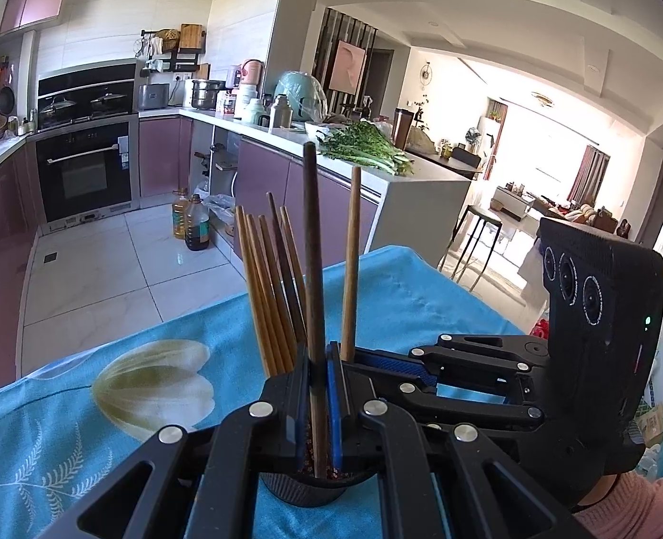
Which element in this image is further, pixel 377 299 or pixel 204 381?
pixel 377 299

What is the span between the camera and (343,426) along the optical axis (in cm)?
7.5

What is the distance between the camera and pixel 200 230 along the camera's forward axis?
1.658 meters

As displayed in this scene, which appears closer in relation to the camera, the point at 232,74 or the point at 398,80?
the point at 232,74

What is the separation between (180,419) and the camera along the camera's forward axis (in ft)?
0.728

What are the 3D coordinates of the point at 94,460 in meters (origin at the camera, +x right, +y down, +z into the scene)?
(-0.207, 0.169, 0.151)

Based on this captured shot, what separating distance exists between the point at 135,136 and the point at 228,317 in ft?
6.823

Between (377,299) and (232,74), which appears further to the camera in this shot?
(232,74)

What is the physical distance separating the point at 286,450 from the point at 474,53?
15.735 feet

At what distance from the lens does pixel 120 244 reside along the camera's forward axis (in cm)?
155.0

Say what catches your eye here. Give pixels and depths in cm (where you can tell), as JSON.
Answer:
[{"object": "tiled kitchen floor", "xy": [98, 265], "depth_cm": 133.7}, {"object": "black round holder", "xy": [308, 491], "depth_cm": 16.3}, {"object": "blue cloth", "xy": [74, 427]}, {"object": "dark brown chopstick", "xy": [313, 255]}]

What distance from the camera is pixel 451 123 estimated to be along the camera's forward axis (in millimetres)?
4768

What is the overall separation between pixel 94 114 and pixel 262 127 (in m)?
1.477

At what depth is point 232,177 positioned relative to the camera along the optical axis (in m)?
1.546

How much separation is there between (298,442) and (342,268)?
0.403 m

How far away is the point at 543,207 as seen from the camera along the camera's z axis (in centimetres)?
380.2

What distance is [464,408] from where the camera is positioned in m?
0.101

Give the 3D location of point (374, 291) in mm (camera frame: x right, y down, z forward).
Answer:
(68, 34, 453)
